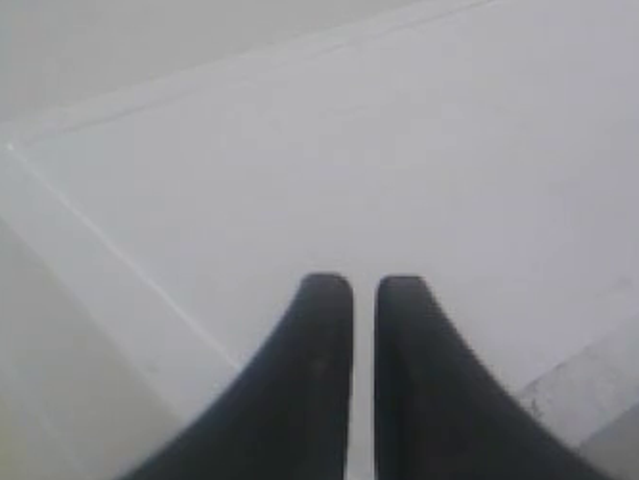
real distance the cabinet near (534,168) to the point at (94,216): 15 centimeters
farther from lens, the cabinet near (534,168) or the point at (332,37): The point at (332,37)
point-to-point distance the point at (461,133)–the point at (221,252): 11 centimeters
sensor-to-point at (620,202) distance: 30 centimeters
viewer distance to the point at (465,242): 29 centimeters
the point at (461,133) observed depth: 36 centimeters
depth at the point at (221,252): 30 centimeters
